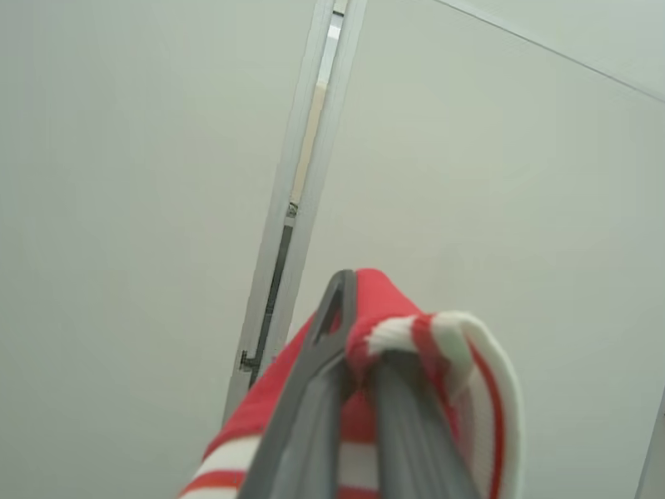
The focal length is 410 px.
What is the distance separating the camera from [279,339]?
0.77 meters

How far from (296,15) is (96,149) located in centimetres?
42.7

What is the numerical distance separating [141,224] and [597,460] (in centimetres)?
110.4

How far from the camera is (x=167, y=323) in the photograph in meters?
0.74

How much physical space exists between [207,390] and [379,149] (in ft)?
1.84

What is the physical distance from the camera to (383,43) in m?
0.77

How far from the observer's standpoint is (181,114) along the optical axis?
734mm

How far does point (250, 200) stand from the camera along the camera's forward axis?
0.76m

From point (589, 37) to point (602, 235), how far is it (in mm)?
404

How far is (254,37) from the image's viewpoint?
75.0cm

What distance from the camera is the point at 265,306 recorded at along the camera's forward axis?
773mm

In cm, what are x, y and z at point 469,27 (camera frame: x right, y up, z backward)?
(26.3, 42.4, -78.5)

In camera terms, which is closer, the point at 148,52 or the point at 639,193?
the point at 148,52

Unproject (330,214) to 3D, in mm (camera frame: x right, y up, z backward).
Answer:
(-1, 67, -773)

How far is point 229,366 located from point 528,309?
62.4 cm

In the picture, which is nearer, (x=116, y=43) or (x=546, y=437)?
(x=116, y=43)

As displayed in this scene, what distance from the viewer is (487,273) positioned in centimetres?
81.8

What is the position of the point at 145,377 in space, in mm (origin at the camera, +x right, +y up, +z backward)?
(-343, -235, -730)

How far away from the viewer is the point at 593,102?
0.83m

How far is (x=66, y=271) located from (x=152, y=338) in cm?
18.5

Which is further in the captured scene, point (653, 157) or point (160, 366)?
point (653, 157)
